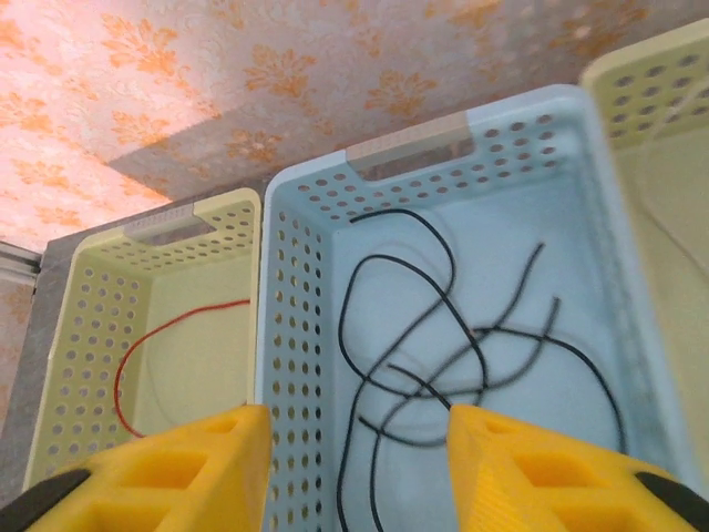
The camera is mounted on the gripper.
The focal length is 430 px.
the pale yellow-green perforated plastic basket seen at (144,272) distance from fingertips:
0.401 m
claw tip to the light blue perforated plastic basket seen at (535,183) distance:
0.259 m
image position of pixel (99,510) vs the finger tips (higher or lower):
lower
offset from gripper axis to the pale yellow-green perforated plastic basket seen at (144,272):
0.215 m left and 0.125 m down
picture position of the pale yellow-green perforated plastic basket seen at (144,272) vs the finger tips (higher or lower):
higher
